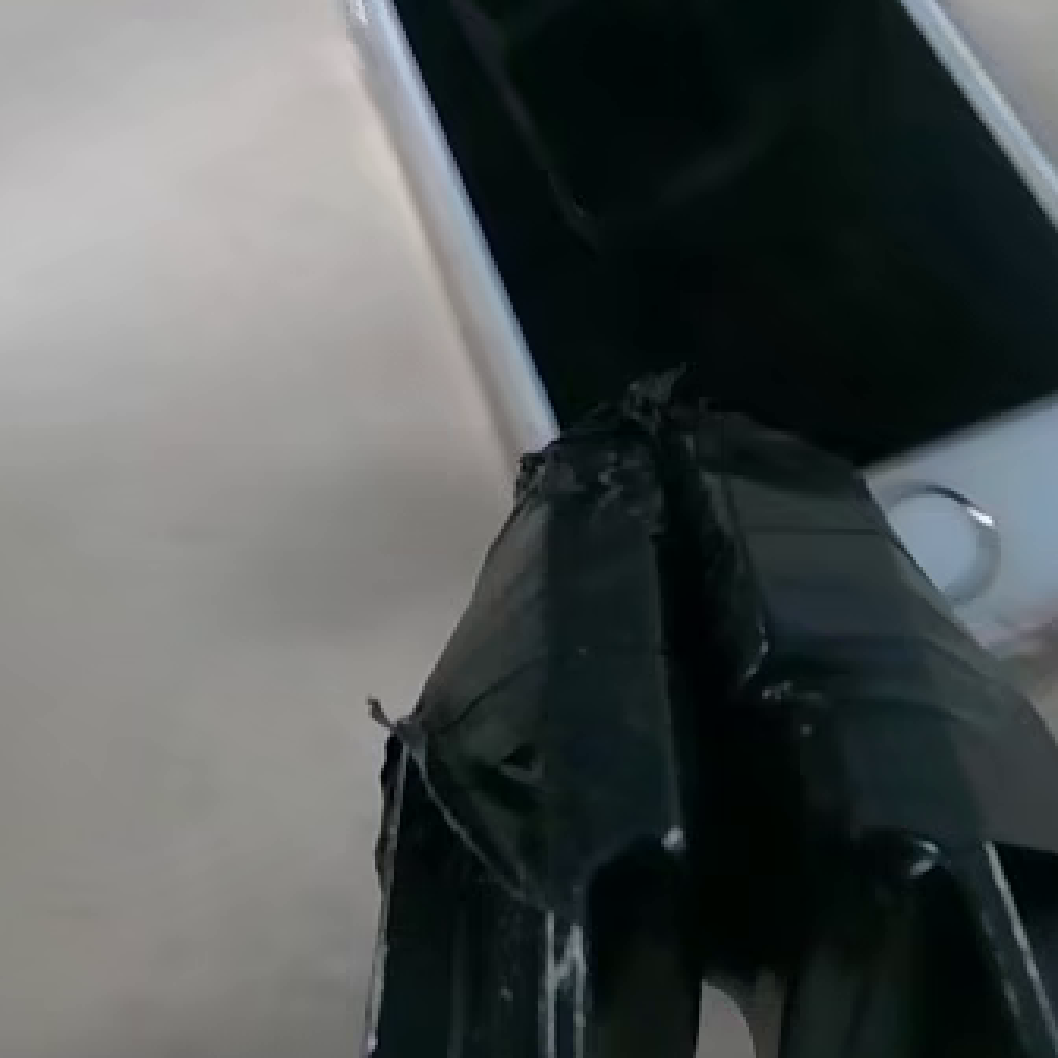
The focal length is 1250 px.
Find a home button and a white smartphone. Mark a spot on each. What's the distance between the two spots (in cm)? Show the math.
Home button: at (943, 530), depth: about 9.6 cm
White smartphone: at (914, 284), depth: about 10.6 cm
Offset in the image plane: about 2.0 cm
Depth offset = 10.6 - 9.6 = 1.0 cm
Straight-line distance = sqrt(offset in the image plane^2 + depth offset^2) = sqrt(2.0^2 + 1.0^2) = 2.2 cm
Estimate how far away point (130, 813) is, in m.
0.10
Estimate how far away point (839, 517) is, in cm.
7.7
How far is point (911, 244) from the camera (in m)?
0.11
